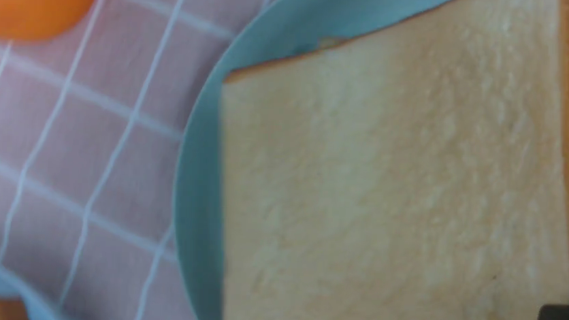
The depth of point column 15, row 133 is 33 centimetres.
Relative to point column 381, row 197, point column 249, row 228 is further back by 3 centimetres.
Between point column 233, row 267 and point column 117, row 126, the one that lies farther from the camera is point column 117, row 126.
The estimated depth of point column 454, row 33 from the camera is 14 centimetres.
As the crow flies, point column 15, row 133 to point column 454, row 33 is 26 centimetres.
